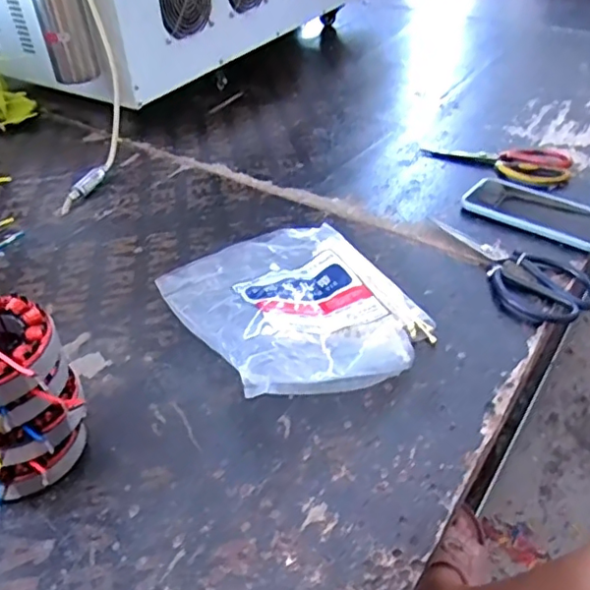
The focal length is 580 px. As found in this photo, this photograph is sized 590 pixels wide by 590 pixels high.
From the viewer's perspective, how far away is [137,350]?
0.533m

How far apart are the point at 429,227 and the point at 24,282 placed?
450 mm

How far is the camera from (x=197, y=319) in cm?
53.6

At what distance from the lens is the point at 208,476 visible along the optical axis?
16.94 inches

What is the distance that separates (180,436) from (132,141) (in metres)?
0.545

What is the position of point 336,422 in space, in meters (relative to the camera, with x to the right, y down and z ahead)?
(0.033, 0.101, 0.461)

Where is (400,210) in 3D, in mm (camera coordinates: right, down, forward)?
(127, -101, 698)

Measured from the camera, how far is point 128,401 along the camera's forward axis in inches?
19.06

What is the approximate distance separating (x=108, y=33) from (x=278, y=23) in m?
0.408

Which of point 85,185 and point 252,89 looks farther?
point 252,89

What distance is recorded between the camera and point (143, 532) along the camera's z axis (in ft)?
1.290

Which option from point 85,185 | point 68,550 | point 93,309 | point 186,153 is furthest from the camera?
point 186,153

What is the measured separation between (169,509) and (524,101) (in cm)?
86.6

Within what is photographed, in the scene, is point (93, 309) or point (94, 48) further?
point (94, 48)

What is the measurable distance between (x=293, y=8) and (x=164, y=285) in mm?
749

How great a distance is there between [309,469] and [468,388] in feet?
0.498

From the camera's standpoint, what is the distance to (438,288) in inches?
22.93

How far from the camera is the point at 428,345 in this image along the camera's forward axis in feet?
1.721

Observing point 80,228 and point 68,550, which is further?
point 80,228

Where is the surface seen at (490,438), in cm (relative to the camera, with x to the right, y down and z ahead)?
(14.9, 10.9, 44.3)

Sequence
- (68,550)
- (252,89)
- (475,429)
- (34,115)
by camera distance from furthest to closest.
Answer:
(252,89)
(34,115)
(475,429)
(68,550)

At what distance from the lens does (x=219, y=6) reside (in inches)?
36.96

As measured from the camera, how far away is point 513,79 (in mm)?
1046
